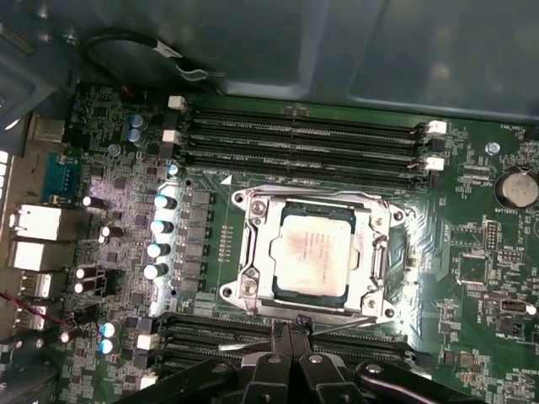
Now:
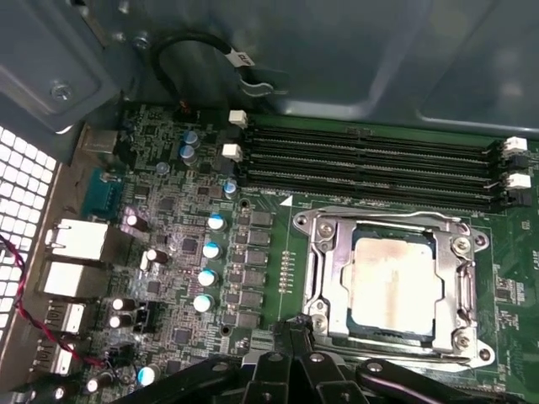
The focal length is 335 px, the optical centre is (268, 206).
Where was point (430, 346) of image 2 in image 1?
[342, 307]
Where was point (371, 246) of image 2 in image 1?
[297, 222]
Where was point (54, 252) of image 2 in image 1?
[18, 233]
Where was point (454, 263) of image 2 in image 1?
[370, 237]
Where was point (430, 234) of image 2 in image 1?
[352, 211]
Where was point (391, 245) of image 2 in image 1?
[315, 221]
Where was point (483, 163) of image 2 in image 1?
[408, 143]
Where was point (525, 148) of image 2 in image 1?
[443, 132]
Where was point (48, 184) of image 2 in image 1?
[3, 176]
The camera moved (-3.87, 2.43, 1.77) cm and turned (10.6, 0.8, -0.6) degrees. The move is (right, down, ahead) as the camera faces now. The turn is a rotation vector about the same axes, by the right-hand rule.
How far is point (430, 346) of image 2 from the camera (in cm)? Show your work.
Match in image 1: (342, 307)
Lens distortion: small
With the camera's turn undone = (342, 307) rotated by (-10.6, -0.8, 0.6) degrees = (341, 380)
Shift in x = 341 - 430 = -89 px
Pixels from centre = 341 - 268 = 73 px
Depth = (focal length × move right - pixels from centre × move ahead) / shift = (335 × (-3.87) - 73 × 1.77) / (-89) = (-1296.45 - 129.21) / (-89) = -1425.66 / (-89) = 16.0 cm
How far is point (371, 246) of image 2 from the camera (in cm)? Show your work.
Match in image 1: (297, 222)
Lens distortion: small
With the camera's turn undone = (297, 222) rotated by (-10.6, -0.8, 0.6) degrees = (292, 286)
Shift in x = 292 - 371 = -79 px
Pixels from centre = 292 - 268 = 24 px
Depth = (focal length × move right - pixels from centre × move ahead) / shift = (335 × (-3.87) - 24 × 1.77) / (-79) = (-1296.45 - 42.48) / (-79) = -1338.93 / (-79) = 16.9 cm
